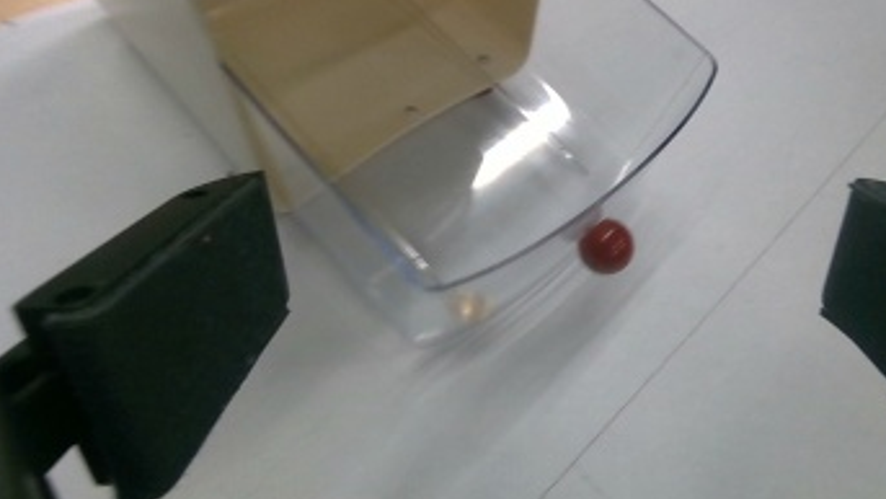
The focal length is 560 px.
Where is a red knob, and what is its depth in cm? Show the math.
Location: (605, 246)
Edges: (588, 266), (627, 227)
Size in pixels = √((627 − 588)² + (266 − 227)²) = 55 px
Real size ≈ 1.6 cm
Distance from the camera = focal length × real size / size in pixels = 560 × 1.6 / 55 = 16.3 cm
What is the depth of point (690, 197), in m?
0.240
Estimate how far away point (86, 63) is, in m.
0.237
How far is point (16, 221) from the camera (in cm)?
19.8
